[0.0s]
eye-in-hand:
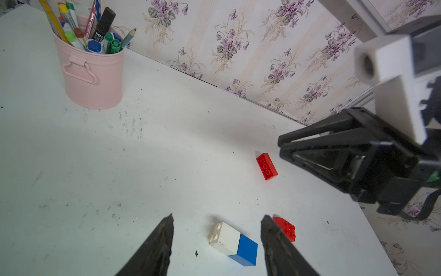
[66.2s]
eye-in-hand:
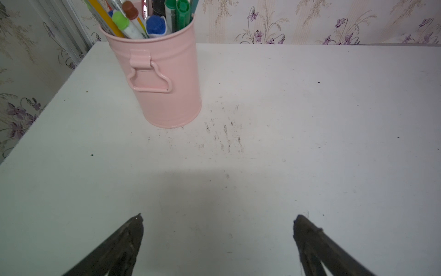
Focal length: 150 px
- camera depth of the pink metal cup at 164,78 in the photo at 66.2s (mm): 160
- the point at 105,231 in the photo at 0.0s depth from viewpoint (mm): 216
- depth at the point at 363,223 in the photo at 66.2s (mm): 163
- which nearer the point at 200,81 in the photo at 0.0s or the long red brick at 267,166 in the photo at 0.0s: long red brick at 267,166 in the photo at 0.0s
